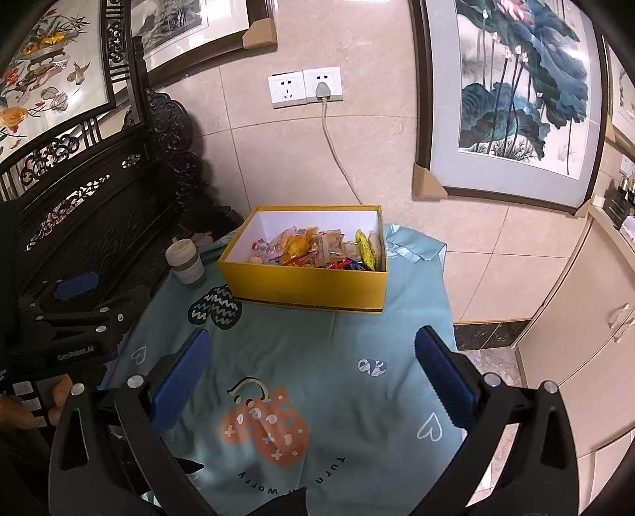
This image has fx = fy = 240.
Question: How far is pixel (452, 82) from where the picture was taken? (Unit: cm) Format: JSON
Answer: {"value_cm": 36.1}

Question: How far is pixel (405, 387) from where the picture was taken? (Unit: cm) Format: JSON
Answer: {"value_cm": 34.9}

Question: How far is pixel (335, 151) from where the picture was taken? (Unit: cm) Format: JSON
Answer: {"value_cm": 56.8}

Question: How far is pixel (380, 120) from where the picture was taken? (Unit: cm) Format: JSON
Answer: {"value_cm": 49.2}

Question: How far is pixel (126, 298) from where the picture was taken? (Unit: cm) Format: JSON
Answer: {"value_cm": 13.6}

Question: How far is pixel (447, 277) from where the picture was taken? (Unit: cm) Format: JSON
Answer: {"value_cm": 77.4}

